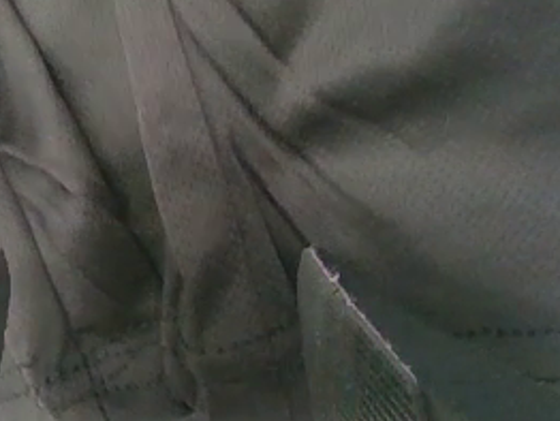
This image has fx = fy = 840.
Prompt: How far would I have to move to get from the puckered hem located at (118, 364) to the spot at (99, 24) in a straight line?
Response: 7.0cm

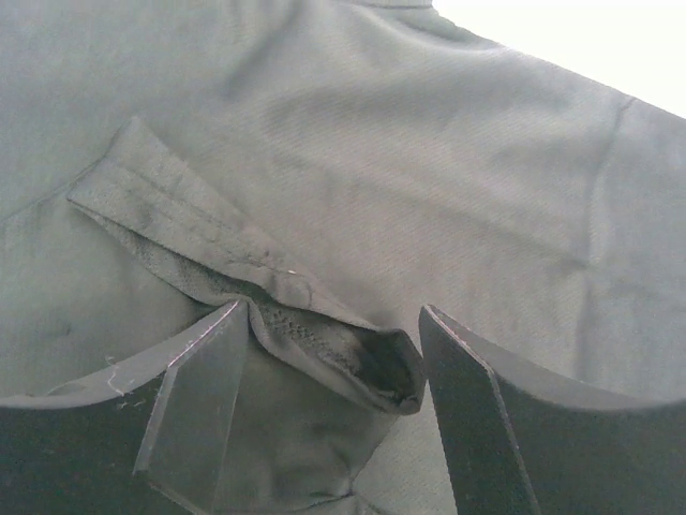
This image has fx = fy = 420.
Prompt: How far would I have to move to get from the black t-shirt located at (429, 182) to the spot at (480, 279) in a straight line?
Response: 4.8cm

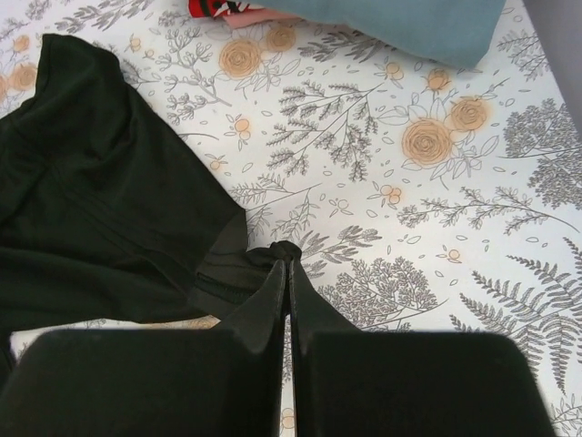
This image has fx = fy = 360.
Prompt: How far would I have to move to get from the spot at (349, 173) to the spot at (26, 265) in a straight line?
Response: 28.8cm

